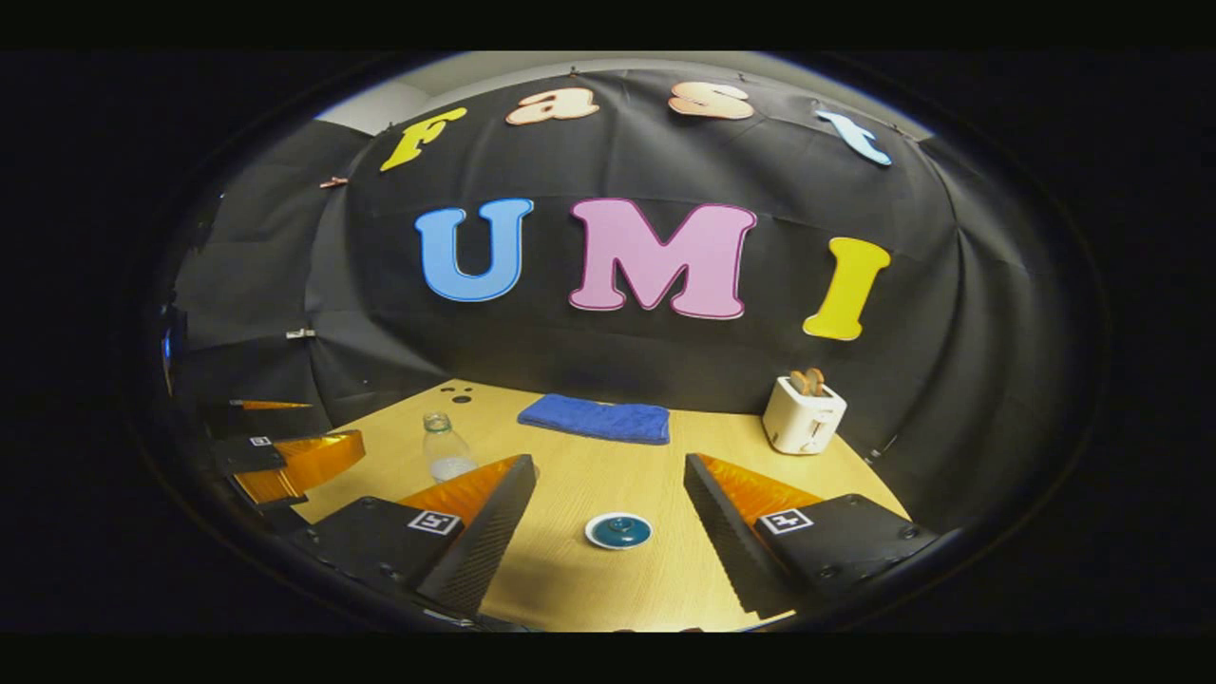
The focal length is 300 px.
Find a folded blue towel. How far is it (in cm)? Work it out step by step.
Pixel: (596, 419)
Edge pixels: (522, 411), (668, 427)
Span in pixels = √((668 − 522)² + (427 − 411)²) = 147 px
Physical span ≈ 36.1 cm
Depth = focal length × physical span ÷ span in pixels = 300 × 36.1 ÷ 147 = 73.7 cm
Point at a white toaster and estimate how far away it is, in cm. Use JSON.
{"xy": [804, 414], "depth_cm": 52.1}
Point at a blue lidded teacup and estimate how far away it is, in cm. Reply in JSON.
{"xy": [618, 531], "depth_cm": 35.0}
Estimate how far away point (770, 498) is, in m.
0.089
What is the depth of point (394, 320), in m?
0.760
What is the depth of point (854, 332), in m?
0.579
